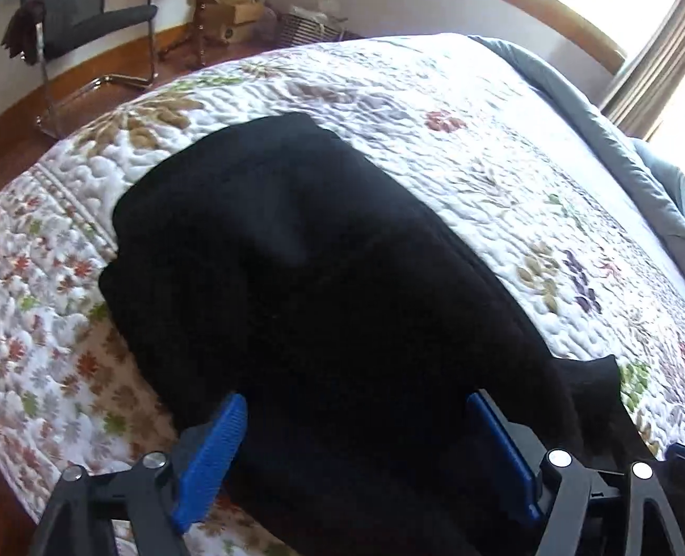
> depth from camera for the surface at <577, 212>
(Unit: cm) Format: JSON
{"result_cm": 40.7}
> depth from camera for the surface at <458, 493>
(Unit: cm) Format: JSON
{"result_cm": 10.9}
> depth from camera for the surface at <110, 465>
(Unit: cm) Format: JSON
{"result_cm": 10.2}
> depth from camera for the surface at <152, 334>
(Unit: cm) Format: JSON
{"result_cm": 12.8}
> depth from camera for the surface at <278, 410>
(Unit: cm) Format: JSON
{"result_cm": 12.3}
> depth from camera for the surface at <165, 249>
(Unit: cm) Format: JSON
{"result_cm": 14.3}
